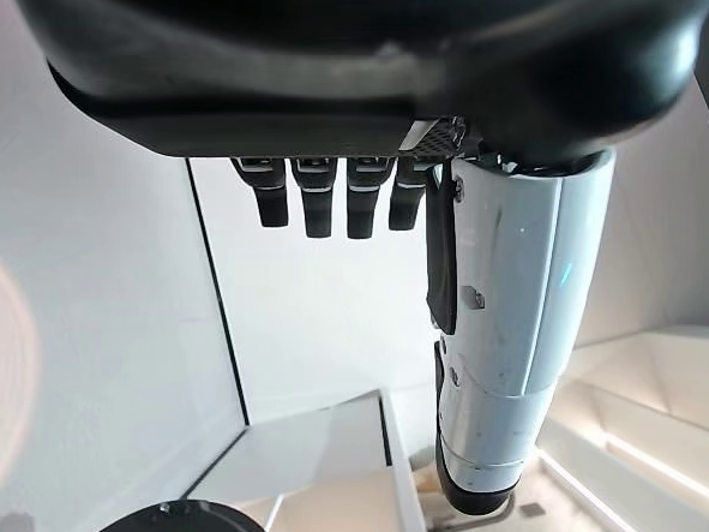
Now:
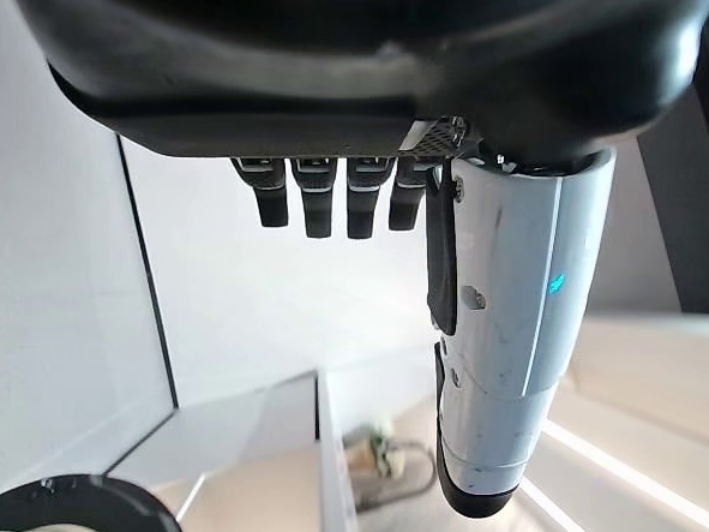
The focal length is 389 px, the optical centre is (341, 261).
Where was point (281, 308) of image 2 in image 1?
[342, 328]
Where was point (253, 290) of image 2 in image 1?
[315, 311]
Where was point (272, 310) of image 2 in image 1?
[334, 330]
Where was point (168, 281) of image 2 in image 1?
[236, 306]
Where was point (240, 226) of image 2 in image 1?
[300, 251]
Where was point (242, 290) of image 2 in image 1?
[304, 311]
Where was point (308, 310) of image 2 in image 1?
[369, 330]
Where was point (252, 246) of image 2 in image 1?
[312, 270]
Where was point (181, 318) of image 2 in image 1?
[249, 341]
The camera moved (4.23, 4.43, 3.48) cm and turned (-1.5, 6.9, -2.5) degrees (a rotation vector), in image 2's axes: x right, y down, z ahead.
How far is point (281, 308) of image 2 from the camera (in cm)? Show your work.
Match in image 1: (342, 328)
Lens distortion: small
With the camera's turn undone = (342, 328) rotated by (1.5, -6.9, 2.5) degrees = (292, 317)
Parallax in x = 292 - 281 = 11 px
Pixels from centre = 292 - 341 = -49 px
Depth = (focal length * move right - pixels from centre * move ahead) / parallax = (389 * 4.23 - (-49) * 3.48) / 11 = (1645.47 - (-170.52)) / 11 = 1815.99 / 11 = 165.1 cm
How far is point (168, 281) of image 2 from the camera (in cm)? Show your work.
Match in image 1: (236, 306)
Lens distortion: small
With the camera's turn undone = (236, 306) rotated by (1.5, -6.9, 2.5) degrees = (182, 292)
Parallax in x = 182 - 168 = 14 px
Pixels from centre = 182 - 341 = -159 px
Depth = (focal length * move right - pixels from centre * move ahead) / parallax = (389 * 4.23 - (-159) * 3.48) / 14 = (1645.47 - (-553.32)) / 14 = 2198.79 / 14 = 157.1 cm
